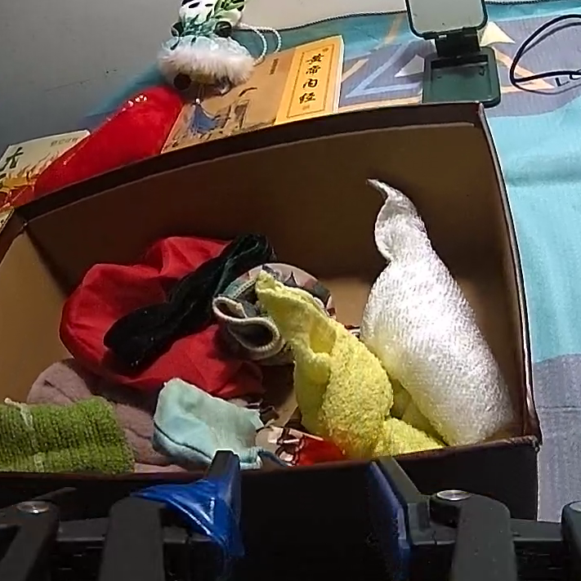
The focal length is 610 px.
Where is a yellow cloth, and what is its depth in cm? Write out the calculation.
Pixel: (342, 385)
Endpoints: (297, 401), (366, 348)
Size in pixels = √((366 - 297)² + (401 - 348)²) = 87 px
Real size ≈ 4.2 cm
Depth = focal length · real size / size in pixels = 610 · 4.2 / 87 = 29.4 cm
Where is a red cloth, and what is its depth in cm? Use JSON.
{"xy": [106, 292], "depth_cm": 35.1}
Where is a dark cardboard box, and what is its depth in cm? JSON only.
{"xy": [292, 182], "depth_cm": 36.4}
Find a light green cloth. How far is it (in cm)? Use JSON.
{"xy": [78, 436], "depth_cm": 28.5}
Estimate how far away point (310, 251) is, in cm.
39.7
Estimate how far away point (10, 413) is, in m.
0.281
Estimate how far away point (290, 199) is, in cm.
37.3
